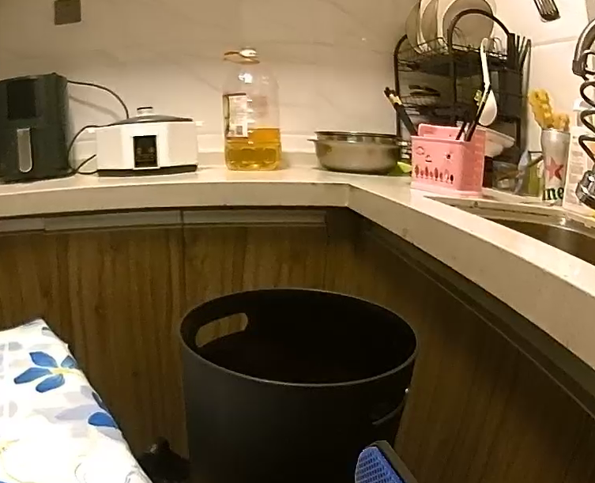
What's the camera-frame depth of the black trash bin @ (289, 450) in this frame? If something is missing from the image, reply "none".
345 millimeters
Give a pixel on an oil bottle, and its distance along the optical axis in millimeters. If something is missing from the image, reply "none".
(251, 114), 1258 millimeters
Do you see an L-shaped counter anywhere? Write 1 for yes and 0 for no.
1
